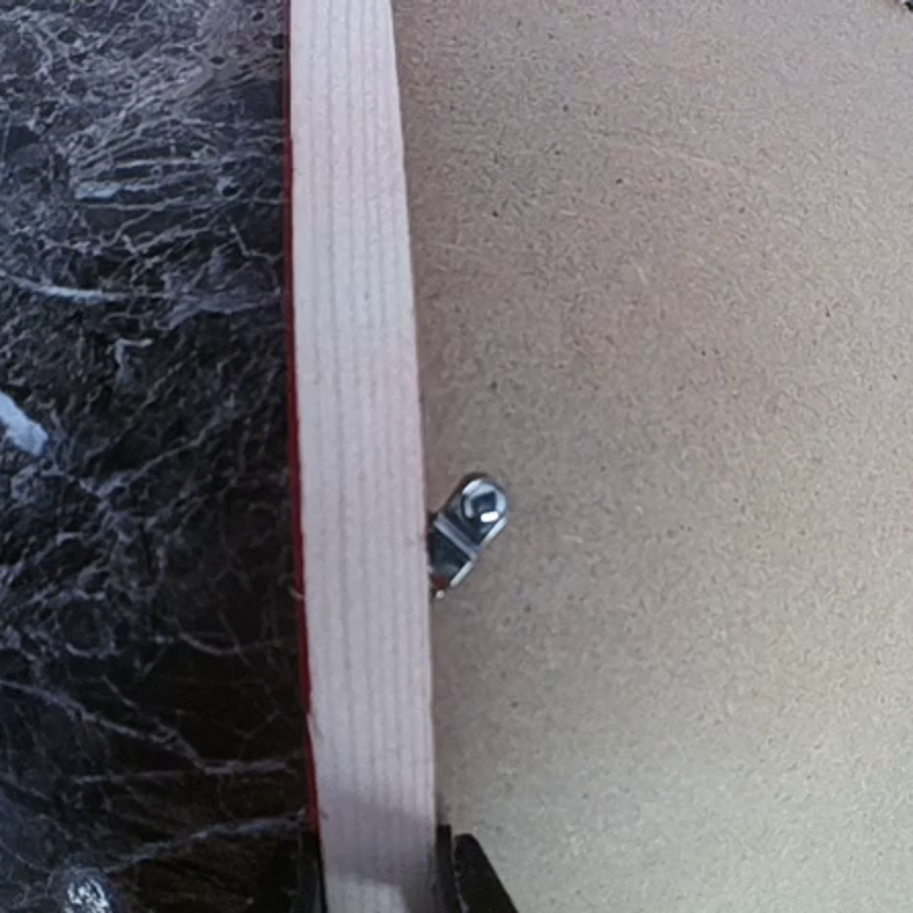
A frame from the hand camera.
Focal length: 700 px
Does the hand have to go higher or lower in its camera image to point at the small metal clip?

up

